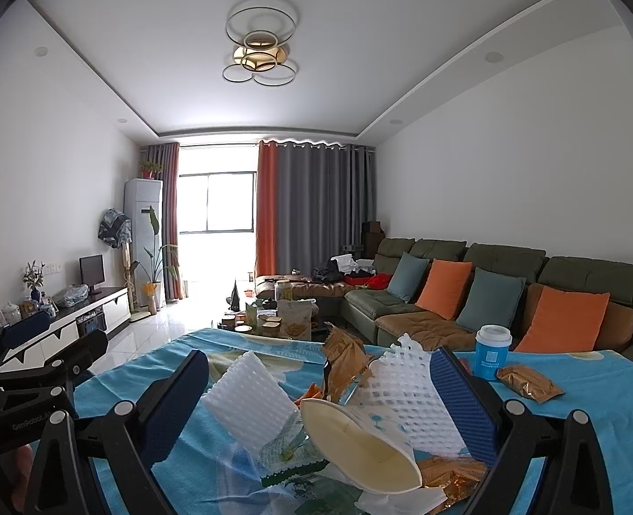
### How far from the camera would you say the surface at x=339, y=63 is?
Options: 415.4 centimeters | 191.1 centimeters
191.1 centimeters

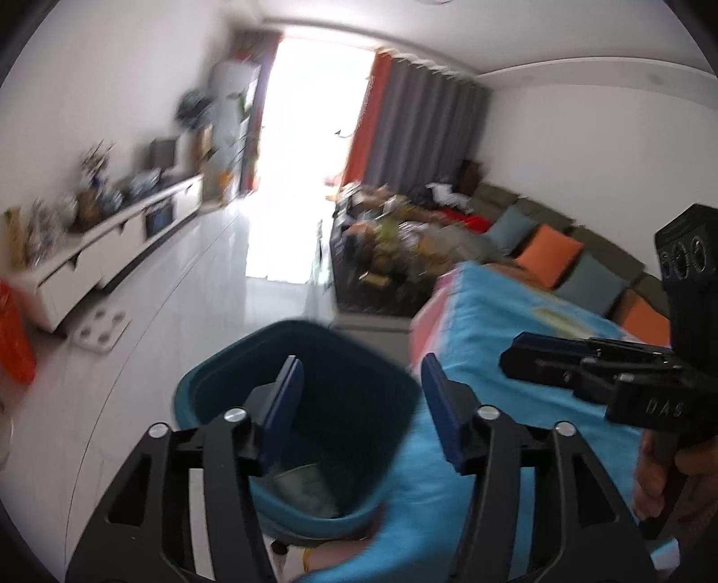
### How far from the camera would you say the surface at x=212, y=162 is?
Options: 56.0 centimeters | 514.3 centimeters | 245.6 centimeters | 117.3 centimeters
245.6 centimeters

